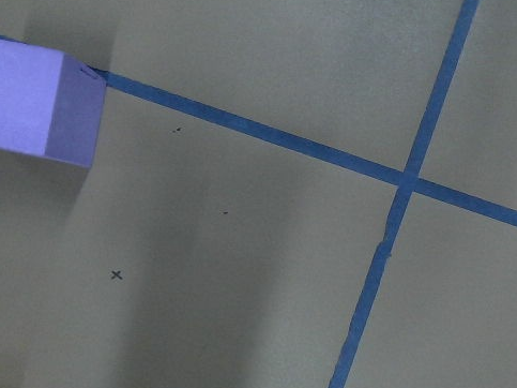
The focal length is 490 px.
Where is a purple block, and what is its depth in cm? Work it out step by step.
Pixel: (27, 102)
Opposite edges: (15, 151), (38, 46)
Span in pixels = sqrt((38 - 15)^2 + (151 - 46)^2) = 107 px
True span: about 5.9 cm
Depth = focal length * true span / span in pixels = 490 * 5.9 / 107 = 27.0 cm
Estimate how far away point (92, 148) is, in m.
0.330
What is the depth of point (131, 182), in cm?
33.3
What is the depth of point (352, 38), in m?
0.332
